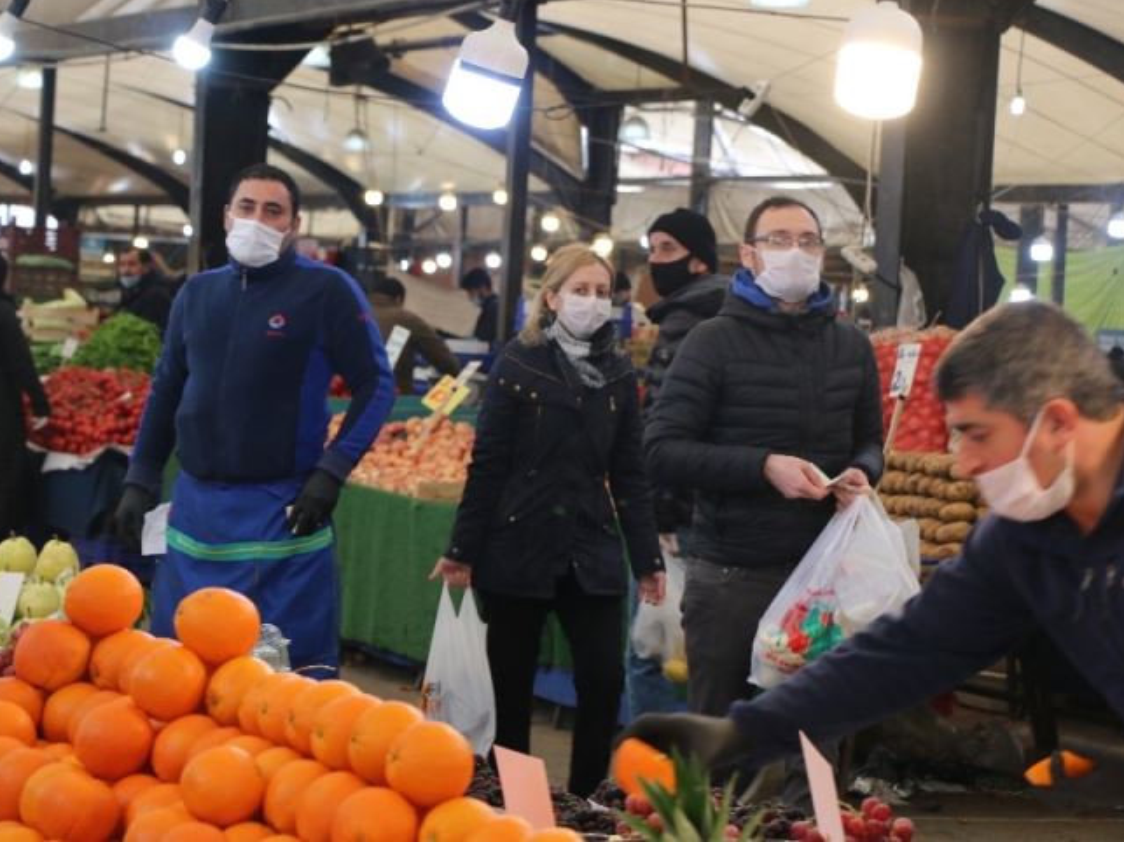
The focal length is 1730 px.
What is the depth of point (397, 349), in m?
10.08
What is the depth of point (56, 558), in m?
5.86
